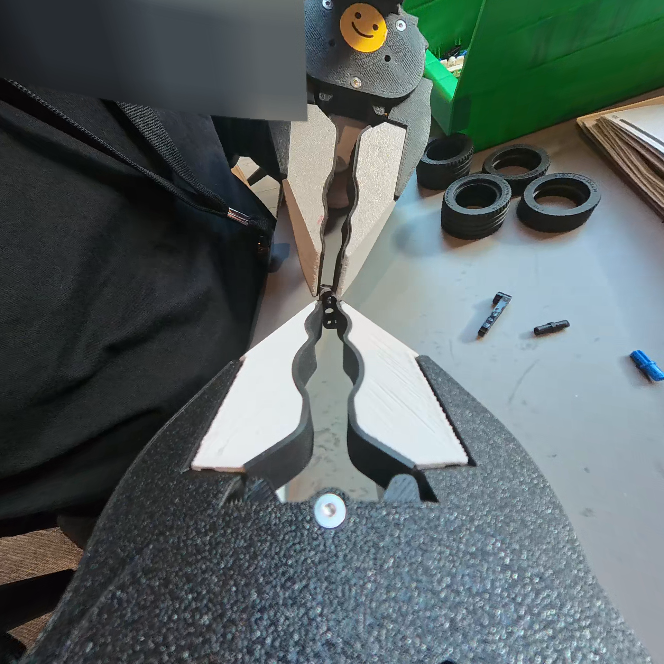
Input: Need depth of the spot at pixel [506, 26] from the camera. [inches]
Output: 6.6 inches
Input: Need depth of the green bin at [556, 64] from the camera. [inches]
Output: 7.6 inches
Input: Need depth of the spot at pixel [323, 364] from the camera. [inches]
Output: 7.4 inches
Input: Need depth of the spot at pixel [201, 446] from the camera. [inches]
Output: 2.6 inches
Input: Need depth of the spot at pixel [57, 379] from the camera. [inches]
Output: 5.4 inches
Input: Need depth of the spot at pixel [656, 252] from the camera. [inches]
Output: 6.4 inches
